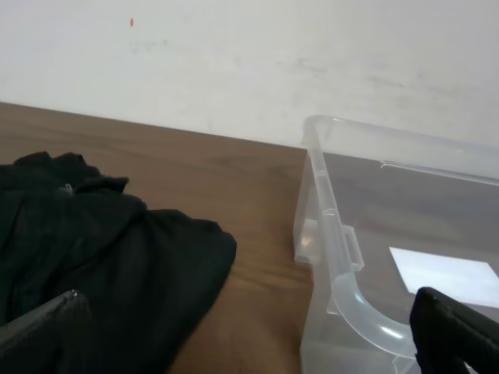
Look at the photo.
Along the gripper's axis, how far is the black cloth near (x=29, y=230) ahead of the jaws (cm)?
About 13.6 cm.
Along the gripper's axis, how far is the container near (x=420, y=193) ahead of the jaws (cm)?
About 27.9 cm.
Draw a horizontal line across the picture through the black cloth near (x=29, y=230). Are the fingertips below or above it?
Below.
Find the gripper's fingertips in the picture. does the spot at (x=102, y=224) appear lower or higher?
Higher.
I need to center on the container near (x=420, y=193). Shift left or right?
Right.
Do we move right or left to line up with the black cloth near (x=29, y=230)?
Left.
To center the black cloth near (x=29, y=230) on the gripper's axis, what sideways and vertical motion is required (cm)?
Left 15.7 cm / down 6.4 cm.
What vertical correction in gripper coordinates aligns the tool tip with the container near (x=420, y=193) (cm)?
Down 10.7 cm.
